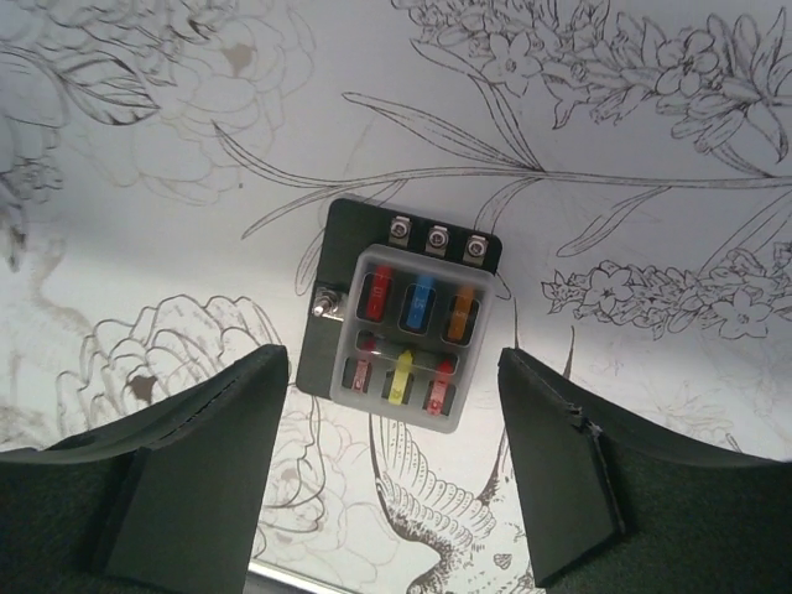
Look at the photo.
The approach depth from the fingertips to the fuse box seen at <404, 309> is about 29 millimetres.
